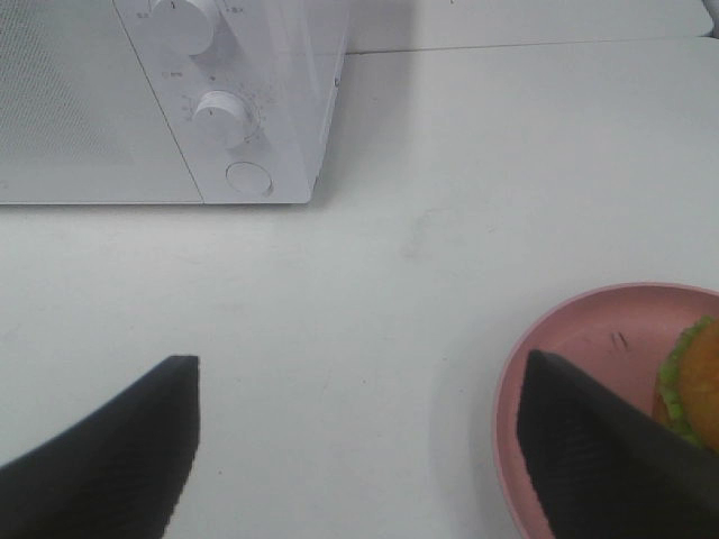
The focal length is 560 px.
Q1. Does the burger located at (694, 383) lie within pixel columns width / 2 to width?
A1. yes

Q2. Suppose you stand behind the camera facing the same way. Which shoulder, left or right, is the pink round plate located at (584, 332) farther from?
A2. left

